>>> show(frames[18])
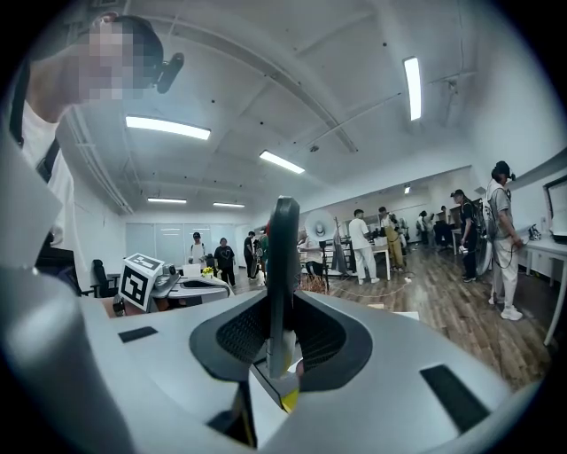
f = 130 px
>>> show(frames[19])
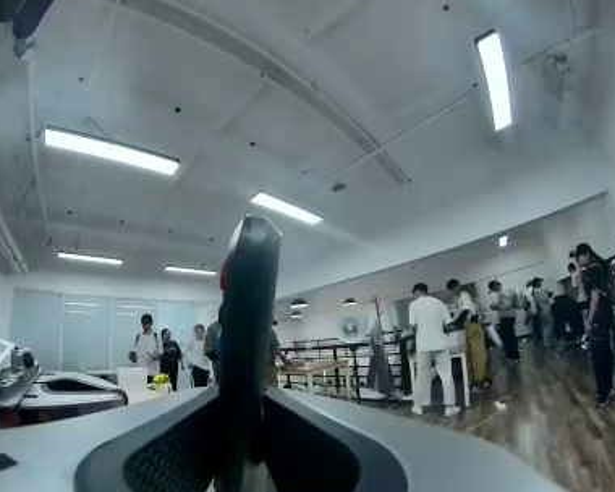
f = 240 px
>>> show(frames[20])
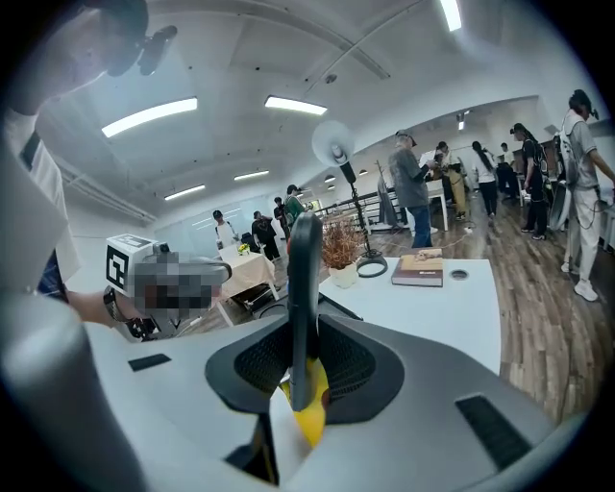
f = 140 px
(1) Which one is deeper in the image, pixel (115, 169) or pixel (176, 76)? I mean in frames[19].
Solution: pixel (115, 169)
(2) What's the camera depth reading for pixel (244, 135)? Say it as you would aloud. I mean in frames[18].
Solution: nine feet
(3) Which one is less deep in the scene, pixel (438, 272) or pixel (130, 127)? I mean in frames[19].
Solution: pixel (130, 127)
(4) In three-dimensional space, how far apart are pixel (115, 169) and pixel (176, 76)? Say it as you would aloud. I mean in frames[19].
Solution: six feet
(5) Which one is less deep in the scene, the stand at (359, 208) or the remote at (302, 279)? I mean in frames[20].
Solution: the remote
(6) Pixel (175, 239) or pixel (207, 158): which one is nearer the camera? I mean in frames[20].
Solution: pixel (207, 158)
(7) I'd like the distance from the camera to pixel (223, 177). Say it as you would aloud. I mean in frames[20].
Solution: seventeen feet
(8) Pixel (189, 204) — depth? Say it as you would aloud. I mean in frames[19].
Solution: fourteen feet
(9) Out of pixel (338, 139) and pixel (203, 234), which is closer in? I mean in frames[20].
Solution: pixel (338, 139)
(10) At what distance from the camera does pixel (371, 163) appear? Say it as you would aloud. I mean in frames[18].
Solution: nine feet
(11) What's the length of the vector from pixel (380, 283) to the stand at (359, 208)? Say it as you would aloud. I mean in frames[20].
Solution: one foot
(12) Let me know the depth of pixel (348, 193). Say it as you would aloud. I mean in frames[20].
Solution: sixteen feet
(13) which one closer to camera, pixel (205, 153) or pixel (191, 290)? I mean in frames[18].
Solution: pixel (191, 290)
